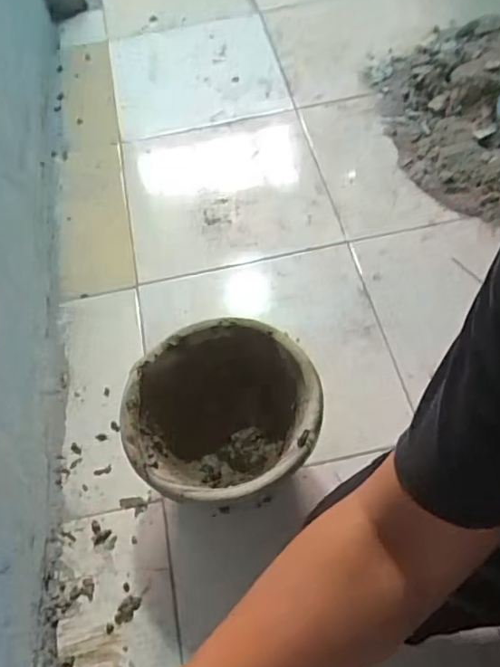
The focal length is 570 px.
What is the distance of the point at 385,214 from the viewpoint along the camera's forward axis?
1.108m

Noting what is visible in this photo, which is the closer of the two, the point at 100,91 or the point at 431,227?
the point at 431,227

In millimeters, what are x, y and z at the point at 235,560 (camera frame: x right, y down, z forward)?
(-21, 318, 801)

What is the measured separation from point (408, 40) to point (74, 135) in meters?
0.835

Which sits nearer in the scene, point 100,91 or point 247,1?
point 100,91

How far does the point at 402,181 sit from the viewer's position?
1.139 meters

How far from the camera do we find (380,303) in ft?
3.300

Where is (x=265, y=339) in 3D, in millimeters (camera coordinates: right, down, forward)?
(23, 9, 820)

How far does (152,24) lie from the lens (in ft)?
5.000

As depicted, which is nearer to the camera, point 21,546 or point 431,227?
point 21,546

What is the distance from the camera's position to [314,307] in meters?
1.016

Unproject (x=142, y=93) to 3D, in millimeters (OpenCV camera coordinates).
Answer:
(-262, -585, 1388)

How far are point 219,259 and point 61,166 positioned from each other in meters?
0.448

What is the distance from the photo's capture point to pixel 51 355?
97.9 cm

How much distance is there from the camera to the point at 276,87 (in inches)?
54.13

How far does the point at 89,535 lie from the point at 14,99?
3.178 ft

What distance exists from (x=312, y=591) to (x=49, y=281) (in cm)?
83.1

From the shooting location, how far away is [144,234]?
1.096 metres

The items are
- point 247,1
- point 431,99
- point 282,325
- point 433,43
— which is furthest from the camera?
point 247,1

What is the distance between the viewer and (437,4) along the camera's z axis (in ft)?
4.868

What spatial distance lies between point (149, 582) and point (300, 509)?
23.2 cm

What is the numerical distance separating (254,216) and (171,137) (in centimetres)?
28.7

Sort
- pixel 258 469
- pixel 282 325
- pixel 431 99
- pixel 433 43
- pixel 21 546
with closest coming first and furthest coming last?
pixel 21 546 < pixel 258 469 < pixel 282 325 < pixel 431 99 < pixel 433 43
